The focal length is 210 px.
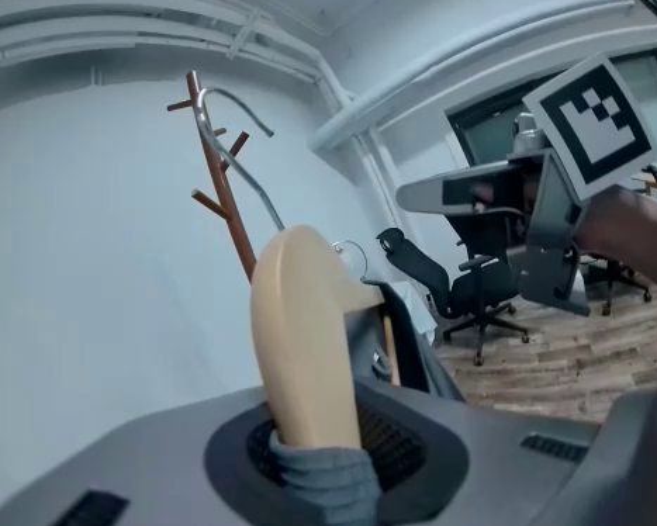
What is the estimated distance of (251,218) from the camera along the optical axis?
45.68 inches

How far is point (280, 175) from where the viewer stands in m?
1.398

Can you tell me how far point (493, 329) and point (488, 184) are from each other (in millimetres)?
1657

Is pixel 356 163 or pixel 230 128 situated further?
pixel 356 163

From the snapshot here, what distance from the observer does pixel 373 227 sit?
2076mm

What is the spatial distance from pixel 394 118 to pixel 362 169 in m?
0.551

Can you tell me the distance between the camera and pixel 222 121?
1.131 meters

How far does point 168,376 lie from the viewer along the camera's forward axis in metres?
0.675

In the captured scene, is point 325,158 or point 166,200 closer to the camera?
point 166,200

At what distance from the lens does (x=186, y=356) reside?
75.3 centimetres

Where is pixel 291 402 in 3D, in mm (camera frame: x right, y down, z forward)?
(-12, 45, 60)

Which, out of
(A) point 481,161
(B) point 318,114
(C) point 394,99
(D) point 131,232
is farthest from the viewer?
(B) point 318,114

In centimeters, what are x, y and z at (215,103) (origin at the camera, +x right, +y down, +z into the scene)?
(-72.9, -105.5, 111.0)

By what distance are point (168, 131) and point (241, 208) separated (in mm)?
595

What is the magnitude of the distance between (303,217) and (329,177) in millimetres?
592

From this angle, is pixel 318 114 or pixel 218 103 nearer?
pixel 218 103

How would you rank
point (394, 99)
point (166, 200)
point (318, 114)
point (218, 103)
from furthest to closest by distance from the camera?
1. point (318, 114)
2. point (394, 99)
3. point (218, 103)
4. point (166, 200)

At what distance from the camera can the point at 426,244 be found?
5.889 ft

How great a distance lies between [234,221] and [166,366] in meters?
0.759

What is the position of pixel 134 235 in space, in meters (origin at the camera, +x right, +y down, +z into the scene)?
(-0.813, -0.125, 0.702)

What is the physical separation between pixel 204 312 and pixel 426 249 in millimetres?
1763

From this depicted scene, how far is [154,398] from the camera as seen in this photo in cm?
60.3

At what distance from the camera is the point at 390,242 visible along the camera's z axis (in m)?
1.379
